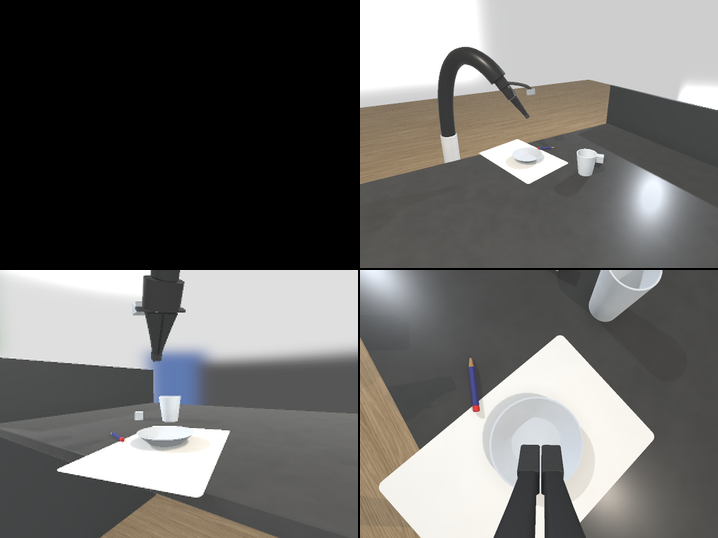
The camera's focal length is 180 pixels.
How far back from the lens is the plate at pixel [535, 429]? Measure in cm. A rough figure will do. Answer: Looks like 30 cm.
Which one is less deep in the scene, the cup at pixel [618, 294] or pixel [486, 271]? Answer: The cup at pixel [618, 294], I think.
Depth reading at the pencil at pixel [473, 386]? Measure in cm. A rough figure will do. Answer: The depth is 29 cm.
